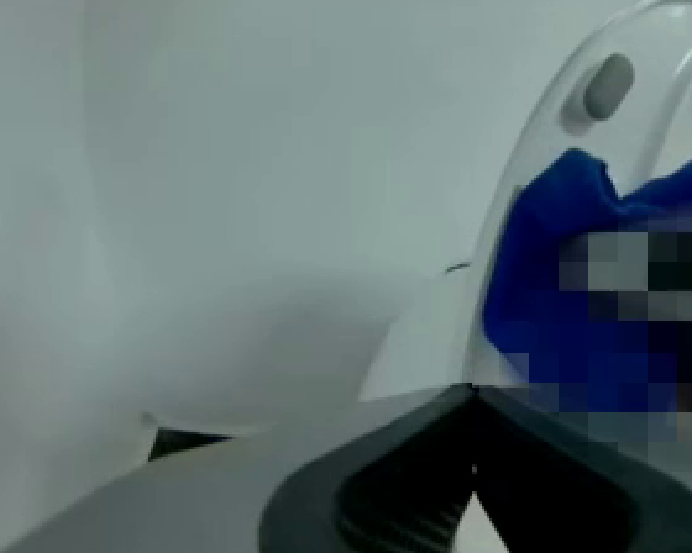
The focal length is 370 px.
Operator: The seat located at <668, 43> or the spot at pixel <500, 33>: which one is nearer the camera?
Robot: the seat located at <668, 43>
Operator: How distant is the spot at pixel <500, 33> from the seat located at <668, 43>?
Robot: 26.5 cm
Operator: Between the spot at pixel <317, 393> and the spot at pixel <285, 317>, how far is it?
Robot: 16.0 cm
